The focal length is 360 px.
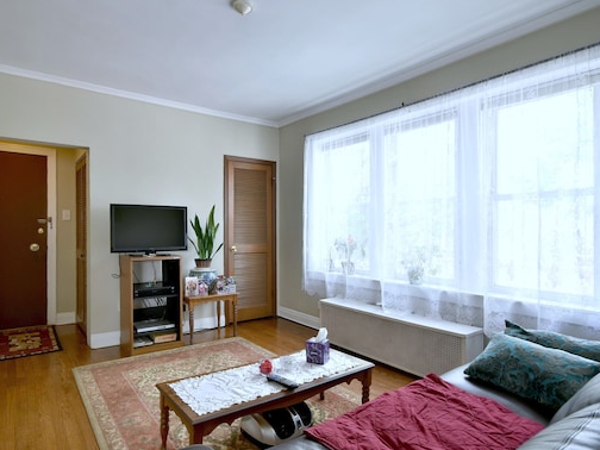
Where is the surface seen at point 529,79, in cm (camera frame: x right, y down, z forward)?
(155, -100, 261)

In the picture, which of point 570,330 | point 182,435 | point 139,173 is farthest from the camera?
point 139,173

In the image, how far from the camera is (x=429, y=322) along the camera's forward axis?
2993 mm

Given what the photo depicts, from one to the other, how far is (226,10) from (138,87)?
5.39ft

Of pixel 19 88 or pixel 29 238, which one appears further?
pixel 29 238

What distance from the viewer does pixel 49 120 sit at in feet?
10.4

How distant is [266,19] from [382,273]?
2308mm

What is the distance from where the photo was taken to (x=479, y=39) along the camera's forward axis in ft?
9.32

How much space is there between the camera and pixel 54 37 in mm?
2535

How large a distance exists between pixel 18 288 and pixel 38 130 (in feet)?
6.64

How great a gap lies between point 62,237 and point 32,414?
2652 mm

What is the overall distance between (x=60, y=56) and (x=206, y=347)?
2.91 metres

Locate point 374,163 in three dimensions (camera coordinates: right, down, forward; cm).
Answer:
(70, -59, 354)

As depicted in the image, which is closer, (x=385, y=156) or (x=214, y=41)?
(x=214, y=41)

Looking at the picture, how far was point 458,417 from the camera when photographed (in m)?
1.55

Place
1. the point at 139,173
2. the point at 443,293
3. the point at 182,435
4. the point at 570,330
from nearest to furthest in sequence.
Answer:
the point at 182,435 → the point at 570,330 → the point at 443,293 → the point at 139,173

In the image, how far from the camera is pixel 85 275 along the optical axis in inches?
147

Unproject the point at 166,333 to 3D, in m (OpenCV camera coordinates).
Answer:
(-1.35, 1.10, 3.51)

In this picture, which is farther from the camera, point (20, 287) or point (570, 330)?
point (20, 287)

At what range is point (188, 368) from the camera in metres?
2.97

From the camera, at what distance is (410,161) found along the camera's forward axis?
326 cm

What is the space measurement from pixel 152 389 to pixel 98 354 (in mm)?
1080

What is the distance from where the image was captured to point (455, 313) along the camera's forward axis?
2.98m
